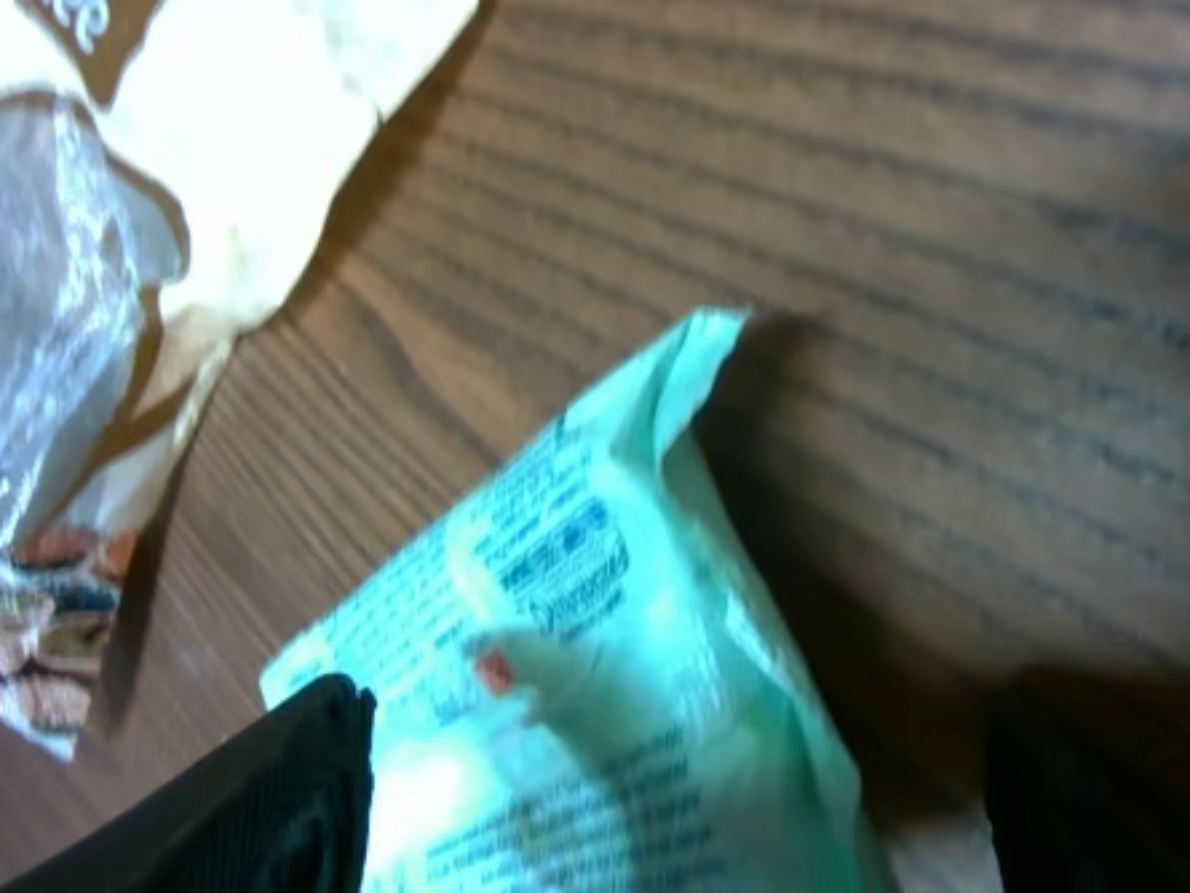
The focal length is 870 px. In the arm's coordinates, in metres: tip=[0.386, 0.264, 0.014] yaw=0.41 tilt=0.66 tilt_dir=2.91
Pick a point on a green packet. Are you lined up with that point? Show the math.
Green packet: at (611, 755)
Spot straight below the gripper: (699, 725)
Offset right in the image ≈ -0.005 m
Offset up in the image ≈ -0.002 m
Image right, in the arm's axes = (cos(yaw), sin(yaw)) = (cos(0.41), sin(0.41)) = (0.917, 0.399)
Image up, in the arm's axes = (-sin(yaw), cos(yaw)) = (-0.399, 0.917)
Move = offset right × image right + offset up × image up = -0.005 × (0.917, 0.399) + (-0.002) × (-0.399, 0.917) = (-0.004, -0.004) m
New position = tip + move = (0.386, 0.264) + (-0.004, -0.004) = (0.382, 0.260) m
Distance to move = √((-0.004)² + (-0.004)²) = 0.006 m
Lined up (within 0.02 m)? 0.006 < 0.02, so yes
